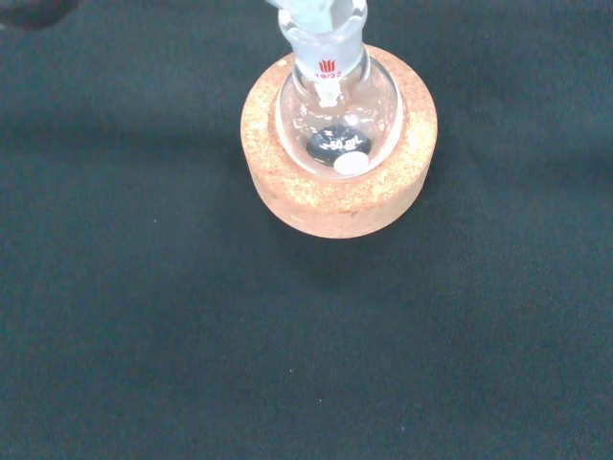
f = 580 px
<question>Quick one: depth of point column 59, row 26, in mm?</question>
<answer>292 millimeters</answer>
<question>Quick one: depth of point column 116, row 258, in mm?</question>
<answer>246 millimeters</answer>
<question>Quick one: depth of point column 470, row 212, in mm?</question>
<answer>248 millimeters</answer>
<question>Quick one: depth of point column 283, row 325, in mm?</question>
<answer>234 millimeters</answer>
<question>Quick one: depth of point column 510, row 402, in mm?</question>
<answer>220 millimeters</answer>
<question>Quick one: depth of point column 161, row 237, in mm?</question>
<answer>249 millimeters</answer>
